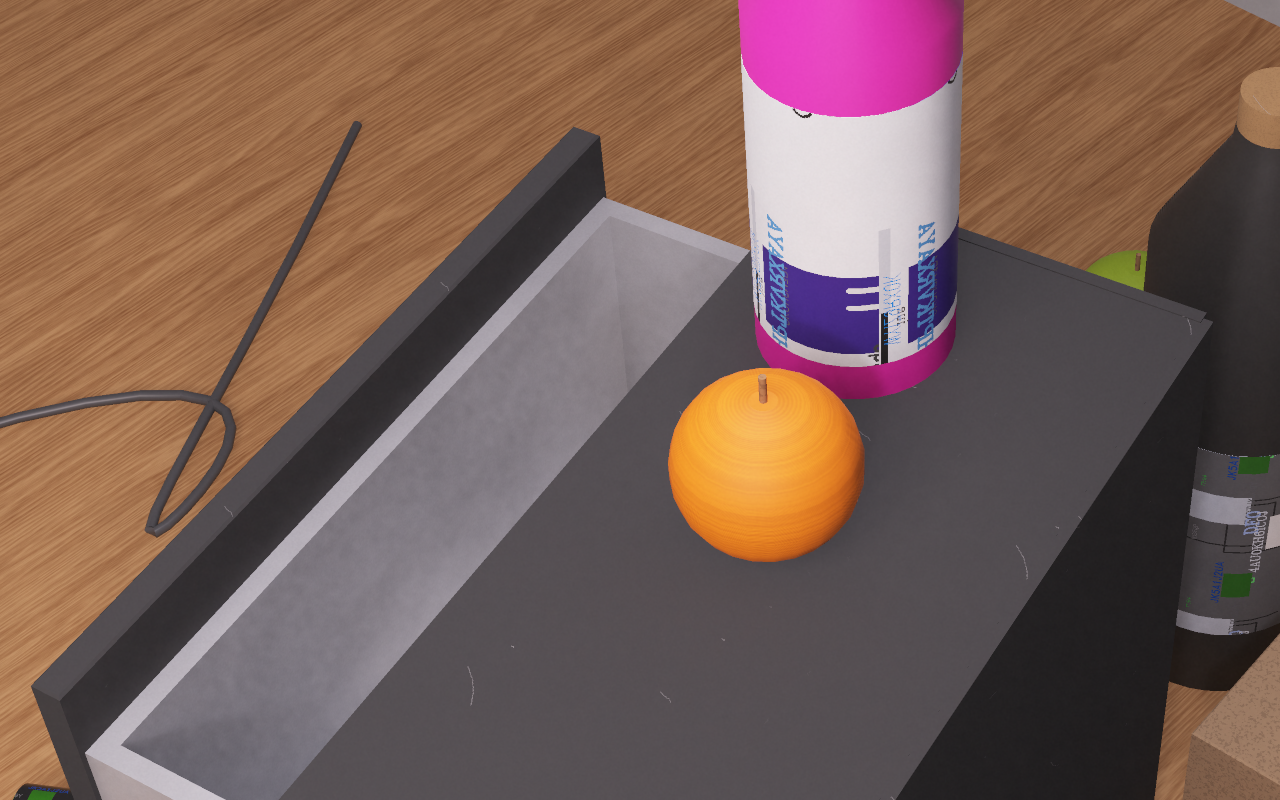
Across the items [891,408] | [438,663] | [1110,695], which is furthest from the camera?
[1110,695]

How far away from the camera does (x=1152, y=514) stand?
87.2cm

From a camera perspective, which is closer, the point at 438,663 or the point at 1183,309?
the point at 438,663

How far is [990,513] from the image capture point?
0.80 m

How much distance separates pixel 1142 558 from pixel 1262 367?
165mm

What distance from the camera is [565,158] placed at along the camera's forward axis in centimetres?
94.8

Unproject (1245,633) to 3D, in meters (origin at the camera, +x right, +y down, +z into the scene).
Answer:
(0.269, 0.104, 1.130)

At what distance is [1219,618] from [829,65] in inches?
18.57

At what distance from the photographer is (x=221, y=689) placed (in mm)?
846

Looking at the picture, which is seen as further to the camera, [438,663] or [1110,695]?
[1110,695]

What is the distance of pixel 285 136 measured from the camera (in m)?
1.49

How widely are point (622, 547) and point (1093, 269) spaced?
550mm

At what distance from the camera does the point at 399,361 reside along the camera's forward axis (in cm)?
88.8

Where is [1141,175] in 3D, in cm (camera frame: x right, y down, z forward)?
(27.8, -12.5, 141.3)

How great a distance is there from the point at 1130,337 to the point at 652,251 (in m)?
0.20

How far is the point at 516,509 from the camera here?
986 millimetres

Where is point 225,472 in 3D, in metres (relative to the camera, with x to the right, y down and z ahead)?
(-0.212, 0.037, 1.301)

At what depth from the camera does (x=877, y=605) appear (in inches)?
30.56

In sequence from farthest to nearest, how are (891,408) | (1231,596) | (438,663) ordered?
(1231,596)
(891,408)
(438,663)

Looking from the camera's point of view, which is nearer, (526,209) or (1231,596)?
(526,209)

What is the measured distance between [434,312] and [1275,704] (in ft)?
1.33

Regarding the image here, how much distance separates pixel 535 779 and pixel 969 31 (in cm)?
87.3

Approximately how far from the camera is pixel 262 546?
33.56 inches
